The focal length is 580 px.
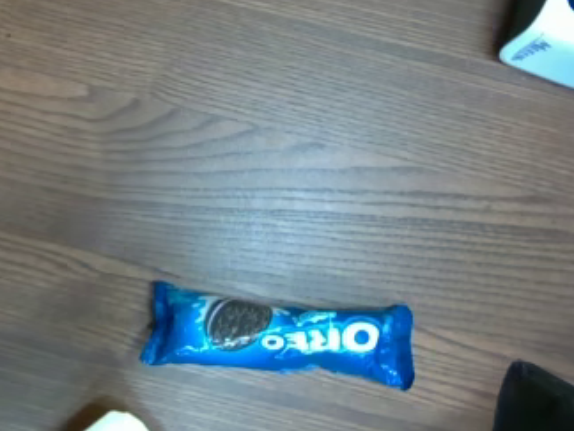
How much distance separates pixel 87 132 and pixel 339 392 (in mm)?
274

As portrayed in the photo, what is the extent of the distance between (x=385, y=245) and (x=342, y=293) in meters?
0.05

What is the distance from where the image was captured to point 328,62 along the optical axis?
18.12 inches

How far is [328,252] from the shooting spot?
456mm

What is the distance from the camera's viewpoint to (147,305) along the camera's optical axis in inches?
16.65

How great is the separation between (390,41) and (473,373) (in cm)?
26.6

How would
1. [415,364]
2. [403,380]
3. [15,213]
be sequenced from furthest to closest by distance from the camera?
[415,364] → [403,380] → [15,213]

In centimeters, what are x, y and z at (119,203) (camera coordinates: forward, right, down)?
(42.0, -12.6, -0.9)

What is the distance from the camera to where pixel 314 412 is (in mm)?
450

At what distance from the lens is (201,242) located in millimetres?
433

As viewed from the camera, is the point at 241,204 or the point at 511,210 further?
the point at 511,210

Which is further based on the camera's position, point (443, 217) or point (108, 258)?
point (443, 217)

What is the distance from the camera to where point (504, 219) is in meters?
0.49

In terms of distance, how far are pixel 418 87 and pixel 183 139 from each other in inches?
7.54

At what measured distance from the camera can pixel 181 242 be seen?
0.43 m

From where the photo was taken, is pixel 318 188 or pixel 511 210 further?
pixel 511 210

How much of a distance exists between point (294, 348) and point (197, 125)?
7.02 inches

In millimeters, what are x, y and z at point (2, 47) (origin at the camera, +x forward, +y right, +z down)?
(402, -215, -128)

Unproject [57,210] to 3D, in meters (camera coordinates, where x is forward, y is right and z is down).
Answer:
(0.409, -0.171, -0.004)

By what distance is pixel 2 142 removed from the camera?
1.314 ft

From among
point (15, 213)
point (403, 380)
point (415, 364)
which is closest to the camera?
point (15, 213)

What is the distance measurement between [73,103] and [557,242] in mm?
394

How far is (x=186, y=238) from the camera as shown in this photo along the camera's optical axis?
431 millimetres
